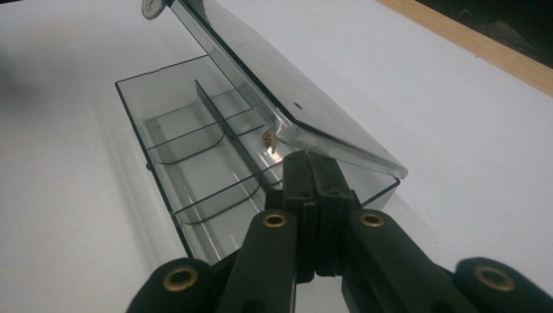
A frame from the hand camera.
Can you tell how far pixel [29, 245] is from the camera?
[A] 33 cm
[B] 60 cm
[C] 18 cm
C
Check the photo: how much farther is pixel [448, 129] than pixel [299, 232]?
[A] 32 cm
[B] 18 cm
B
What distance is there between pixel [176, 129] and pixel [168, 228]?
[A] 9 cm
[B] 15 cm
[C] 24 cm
A
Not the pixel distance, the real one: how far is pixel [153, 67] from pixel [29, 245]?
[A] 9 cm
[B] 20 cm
B
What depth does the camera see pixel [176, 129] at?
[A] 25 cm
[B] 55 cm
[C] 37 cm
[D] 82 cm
A
